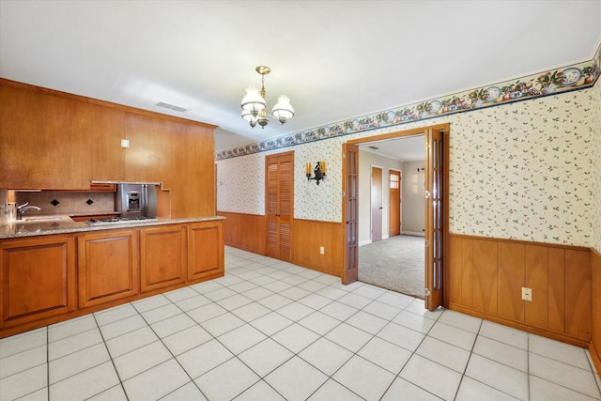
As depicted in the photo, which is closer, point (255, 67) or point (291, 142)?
point (255, 67)

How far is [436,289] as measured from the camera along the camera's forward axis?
2896 millimetres

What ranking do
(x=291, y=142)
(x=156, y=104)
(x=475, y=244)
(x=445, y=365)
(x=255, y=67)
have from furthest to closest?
(x=291, y=142)
(x=156, y=104)
(x=475, y=244)
(x=255, y=67)
(x=445, y=365)

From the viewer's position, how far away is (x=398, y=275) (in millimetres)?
4105

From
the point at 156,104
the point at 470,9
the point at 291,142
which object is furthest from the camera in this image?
the point at 291,142

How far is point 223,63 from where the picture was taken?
2.26 meters

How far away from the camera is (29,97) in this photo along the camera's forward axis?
109 inches

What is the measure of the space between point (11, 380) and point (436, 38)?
156 inches

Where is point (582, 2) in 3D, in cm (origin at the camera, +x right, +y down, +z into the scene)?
(175, -123, 155)

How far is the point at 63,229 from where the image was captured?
2.62 metres

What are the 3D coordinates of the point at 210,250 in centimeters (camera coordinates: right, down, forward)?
(-139, 77, 389)

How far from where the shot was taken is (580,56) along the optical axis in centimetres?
214

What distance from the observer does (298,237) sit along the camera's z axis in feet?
15.4

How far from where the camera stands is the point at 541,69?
2342 mm

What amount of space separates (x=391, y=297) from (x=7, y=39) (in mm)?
4461

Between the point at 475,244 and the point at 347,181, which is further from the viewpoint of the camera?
the point at 347,181

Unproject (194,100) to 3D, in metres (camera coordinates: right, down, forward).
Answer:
(-1.33, -1.26, 3.16)

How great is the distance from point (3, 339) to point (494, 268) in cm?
482

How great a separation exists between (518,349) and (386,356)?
3.91 feet

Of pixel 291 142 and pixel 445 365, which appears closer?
pixel 445 365

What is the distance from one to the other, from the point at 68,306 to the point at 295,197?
132 inches

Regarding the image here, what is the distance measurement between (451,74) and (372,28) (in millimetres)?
1189

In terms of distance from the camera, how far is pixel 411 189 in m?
8.20
